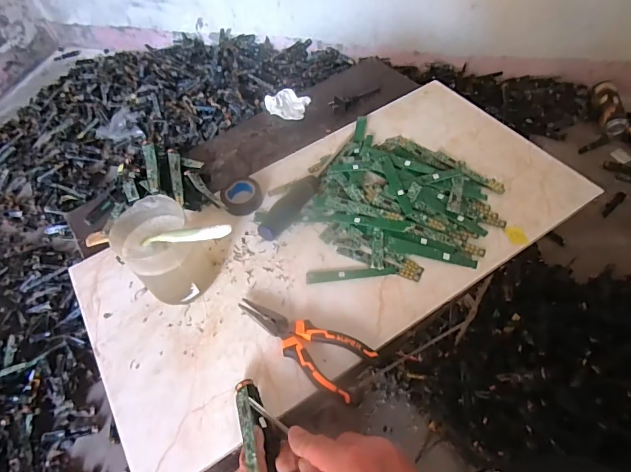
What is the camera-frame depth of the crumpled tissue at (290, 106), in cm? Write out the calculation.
Edges: (264, 102), (310, 102)
True size across the line of sight ~ 7.5 cm
Size in the image = 310 - 264 = 46 px
Focal length ~ 410 px
Distance = focal length * true size / size in the image = 410 * 7.5 / 46 = 66.8 cm
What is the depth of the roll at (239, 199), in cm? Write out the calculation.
Edges: (225, 207), (260, 188)
True size across the line of sight ~ 5.2 cm
Size in the image = sqrt((260 - 225)**2 + (207 - 188)**2) = 40 px
Distance = focal length * true size / size in the image = 410 * 5.2 / 40 = 53.3 cm
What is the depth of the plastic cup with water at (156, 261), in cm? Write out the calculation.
Edges: (128, 208), (200, 294)
True size across the line of sight ~ 11.9 cm
Size in the image = sqrt((200 - 128)**2 + (294 - 208)**2) = 112 px
Distance = focal length * true size / size in the image = 410 * 11.9 / 112 = 43.6 cm
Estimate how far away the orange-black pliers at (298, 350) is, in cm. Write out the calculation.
Edges: (241, 299), (351, 401)
True size across the line of sight ~ 15.1 cm
Size in the image = sqrt((351 - 241)**2 + (401 - 299)**2) = 150 px
Distance = focal length * true size / size in the image = 410 * 15.1 / 150 = 41.3 cm
